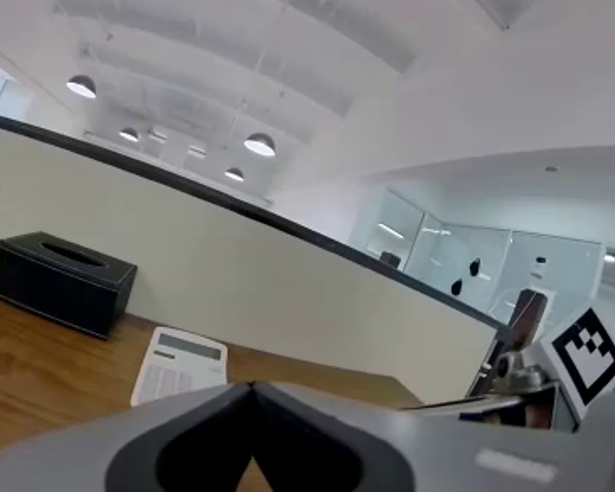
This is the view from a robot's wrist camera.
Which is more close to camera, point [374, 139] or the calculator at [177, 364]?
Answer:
The calculator at [177, 364]
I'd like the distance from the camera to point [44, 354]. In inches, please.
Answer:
Approx. 7.5in
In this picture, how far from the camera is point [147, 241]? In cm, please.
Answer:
Approx. 39.7cm
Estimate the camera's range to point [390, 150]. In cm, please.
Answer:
Approx. 310.6cm
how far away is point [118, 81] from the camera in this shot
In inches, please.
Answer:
Approx. 138.6in
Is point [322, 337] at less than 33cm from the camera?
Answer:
No
